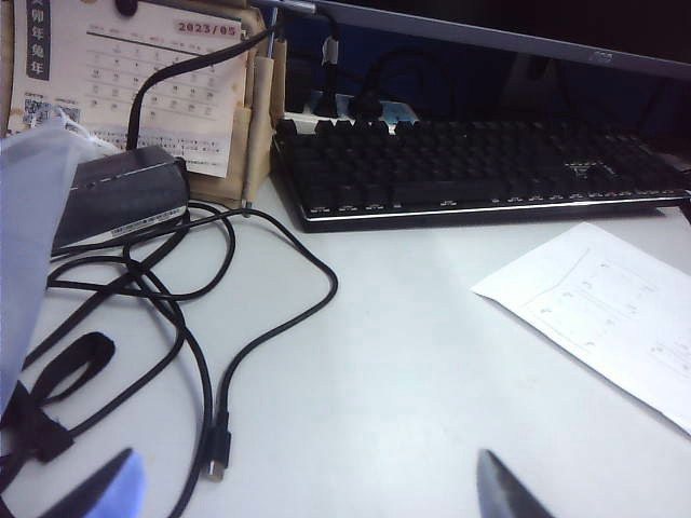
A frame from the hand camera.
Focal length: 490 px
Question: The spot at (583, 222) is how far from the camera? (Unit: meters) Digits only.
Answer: 0.490

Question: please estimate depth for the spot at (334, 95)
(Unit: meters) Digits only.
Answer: 0.507

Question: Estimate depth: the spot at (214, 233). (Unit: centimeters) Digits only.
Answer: 37.0

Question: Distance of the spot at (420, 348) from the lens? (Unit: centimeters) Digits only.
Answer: 31.1

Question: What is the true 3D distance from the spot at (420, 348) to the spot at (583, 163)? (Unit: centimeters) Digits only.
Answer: 32.2

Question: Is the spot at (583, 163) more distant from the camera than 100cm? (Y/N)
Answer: N.

